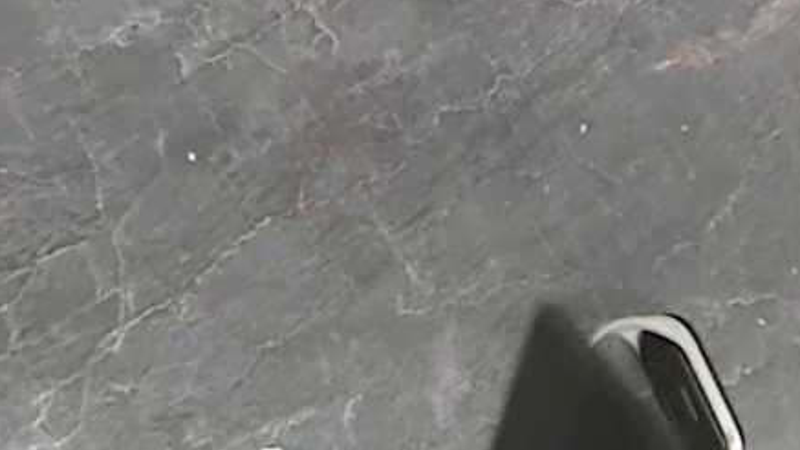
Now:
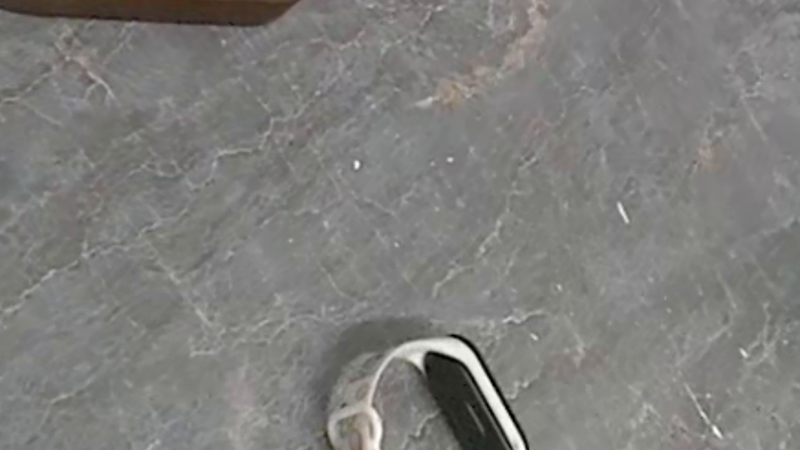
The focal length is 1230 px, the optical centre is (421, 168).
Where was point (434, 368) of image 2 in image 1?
[648, 347]
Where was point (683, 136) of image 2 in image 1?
out of view
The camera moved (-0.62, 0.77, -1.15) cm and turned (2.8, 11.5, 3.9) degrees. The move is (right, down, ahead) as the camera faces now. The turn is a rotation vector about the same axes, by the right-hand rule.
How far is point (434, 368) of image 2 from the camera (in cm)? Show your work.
Match in image 1: (648, 347)
Lens distortion: small, but non-square pixels can throw off triangulation
Depth ≈ 38.2 cm
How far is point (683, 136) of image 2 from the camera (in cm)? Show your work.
Match in image 1: out of view, so can't triangulate
Depth ≈ 56.4 cm
